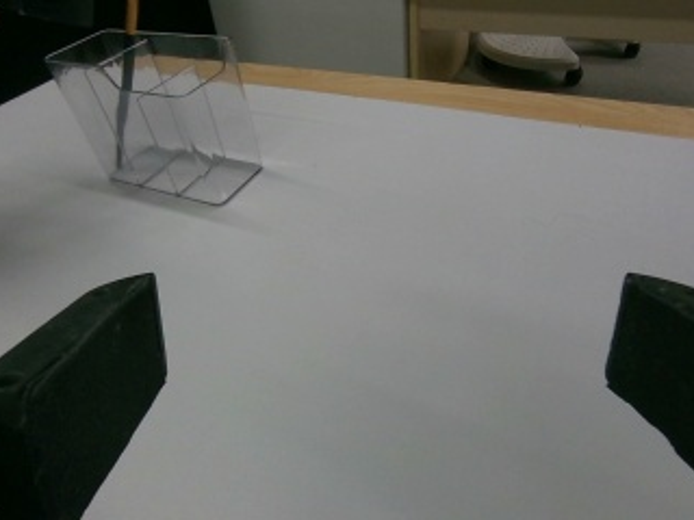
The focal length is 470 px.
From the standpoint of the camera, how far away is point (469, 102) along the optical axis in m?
0.462

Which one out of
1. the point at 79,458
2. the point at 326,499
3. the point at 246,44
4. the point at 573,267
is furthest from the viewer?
the point at 246,44

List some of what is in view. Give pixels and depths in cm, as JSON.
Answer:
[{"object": "thin pencil", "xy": [122, 98], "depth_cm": 30.9}]

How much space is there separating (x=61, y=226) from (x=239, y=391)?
22.0cm

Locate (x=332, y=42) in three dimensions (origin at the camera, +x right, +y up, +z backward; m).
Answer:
(-0.044, 0.686, -1.478)

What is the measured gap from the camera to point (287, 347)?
0.244 meters

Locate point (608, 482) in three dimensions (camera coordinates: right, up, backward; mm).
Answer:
(100, -85, -180)

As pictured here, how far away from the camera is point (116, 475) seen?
20.2 centimetres

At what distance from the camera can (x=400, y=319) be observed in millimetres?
250

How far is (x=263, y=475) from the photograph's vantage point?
19.6cm

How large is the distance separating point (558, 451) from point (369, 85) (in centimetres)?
42.4

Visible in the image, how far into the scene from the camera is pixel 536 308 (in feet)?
0.806

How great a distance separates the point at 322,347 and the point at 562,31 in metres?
1.355

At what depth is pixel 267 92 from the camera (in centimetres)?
48.5

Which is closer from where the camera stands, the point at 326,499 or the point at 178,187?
the point at 326,499

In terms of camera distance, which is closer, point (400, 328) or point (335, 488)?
point (335, 488)

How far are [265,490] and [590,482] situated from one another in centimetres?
12.8

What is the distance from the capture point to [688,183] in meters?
0.307
